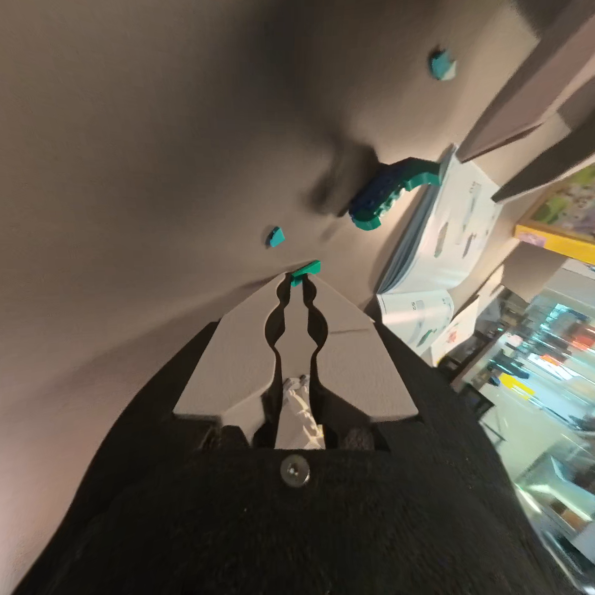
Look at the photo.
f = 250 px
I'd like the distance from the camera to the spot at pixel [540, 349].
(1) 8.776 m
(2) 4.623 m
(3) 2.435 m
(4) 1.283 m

2

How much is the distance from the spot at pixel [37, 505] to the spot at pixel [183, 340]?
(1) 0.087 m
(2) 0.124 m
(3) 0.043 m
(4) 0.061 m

2

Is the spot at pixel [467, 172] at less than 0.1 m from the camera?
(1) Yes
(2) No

2

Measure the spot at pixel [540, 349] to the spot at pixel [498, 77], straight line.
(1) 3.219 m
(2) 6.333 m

2

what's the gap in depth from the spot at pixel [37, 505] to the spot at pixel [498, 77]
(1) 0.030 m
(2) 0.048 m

1

